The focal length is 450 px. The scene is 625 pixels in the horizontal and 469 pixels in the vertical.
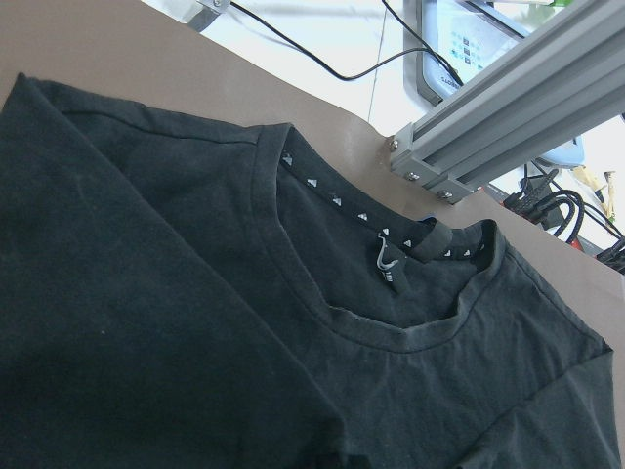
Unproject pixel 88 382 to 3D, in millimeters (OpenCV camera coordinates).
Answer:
(-94, 61, 189)

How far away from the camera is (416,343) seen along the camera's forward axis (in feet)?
0.937

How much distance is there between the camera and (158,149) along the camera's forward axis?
0.798 ft

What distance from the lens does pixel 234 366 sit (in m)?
0.229

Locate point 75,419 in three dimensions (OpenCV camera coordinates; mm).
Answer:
(-96, 74, 184)

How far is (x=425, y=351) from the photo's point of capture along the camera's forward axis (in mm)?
288

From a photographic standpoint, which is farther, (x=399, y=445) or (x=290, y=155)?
(x=290, y=155)

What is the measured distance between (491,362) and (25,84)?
0.326m

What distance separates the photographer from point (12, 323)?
182 mm

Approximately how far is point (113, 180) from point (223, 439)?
13.6 cm

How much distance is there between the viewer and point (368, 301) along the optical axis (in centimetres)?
27.9

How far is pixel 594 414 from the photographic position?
0.351 m

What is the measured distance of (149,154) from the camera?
0.240 meters

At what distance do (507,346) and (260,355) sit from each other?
19.6cm

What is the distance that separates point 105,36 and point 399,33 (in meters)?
0.430

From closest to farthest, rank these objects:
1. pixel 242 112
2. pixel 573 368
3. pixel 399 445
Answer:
pixel 399 445 < pixel 242 112 < pixel 573 368

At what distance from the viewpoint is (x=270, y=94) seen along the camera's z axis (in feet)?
0.987

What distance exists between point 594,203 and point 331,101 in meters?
0.453

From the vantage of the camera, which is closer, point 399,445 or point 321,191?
point 399,445

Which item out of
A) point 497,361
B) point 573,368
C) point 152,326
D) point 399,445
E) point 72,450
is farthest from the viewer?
point 573,368

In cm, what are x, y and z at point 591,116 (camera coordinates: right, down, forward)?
(15.7, -6.8, 25.6)

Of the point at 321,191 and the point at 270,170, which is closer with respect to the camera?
the point at 270,170

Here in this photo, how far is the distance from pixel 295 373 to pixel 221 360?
4.1 cm
